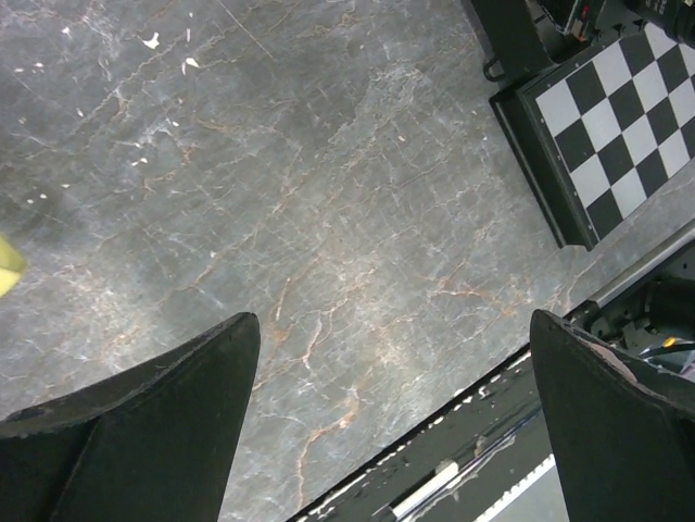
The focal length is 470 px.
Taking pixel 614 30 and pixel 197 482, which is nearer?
pixel 197 482

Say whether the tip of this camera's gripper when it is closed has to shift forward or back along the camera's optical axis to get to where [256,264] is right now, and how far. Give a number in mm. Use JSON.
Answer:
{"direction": "forward", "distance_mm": 202}

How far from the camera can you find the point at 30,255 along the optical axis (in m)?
0.308

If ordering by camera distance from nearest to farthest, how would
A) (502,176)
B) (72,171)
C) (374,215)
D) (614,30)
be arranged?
(614,30)
(72,171)
(374,215)
(502,176)

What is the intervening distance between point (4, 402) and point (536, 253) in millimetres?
417

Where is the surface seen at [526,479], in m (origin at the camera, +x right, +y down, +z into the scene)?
(0.178, 0.217, 0.447)

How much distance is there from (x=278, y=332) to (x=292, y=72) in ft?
0.624

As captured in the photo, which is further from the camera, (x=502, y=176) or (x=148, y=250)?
(x=502, y=176)

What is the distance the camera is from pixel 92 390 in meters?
0.093

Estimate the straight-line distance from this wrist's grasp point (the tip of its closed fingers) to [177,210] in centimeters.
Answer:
22.9

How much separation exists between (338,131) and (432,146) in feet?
0.266

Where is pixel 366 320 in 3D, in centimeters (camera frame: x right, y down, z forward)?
(1.6, 4.8, 38.1)

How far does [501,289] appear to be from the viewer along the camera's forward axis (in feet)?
1.374

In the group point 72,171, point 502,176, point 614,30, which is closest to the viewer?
point 614,30

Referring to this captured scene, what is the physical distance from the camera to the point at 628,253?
46.5 cm

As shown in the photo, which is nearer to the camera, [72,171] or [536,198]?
[72,171]

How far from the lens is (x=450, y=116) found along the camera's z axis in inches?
15.16

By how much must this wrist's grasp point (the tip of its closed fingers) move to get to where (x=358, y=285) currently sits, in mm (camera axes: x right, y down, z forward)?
(-4, 0, 228)

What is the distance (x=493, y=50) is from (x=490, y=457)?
360 millimetres

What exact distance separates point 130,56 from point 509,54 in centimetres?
26.7

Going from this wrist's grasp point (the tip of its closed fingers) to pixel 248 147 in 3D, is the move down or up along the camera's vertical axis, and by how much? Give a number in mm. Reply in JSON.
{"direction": "up", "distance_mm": 99}

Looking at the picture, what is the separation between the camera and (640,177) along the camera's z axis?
0.411 metres

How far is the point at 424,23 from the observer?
370mm

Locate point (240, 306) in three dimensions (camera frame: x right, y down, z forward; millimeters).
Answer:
(-76, 33, 350)

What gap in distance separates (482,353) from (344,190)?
0.196 meters

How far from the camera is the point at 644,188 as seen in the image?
41.3 centimetres

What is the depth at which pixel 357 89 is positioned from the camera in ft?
1.178
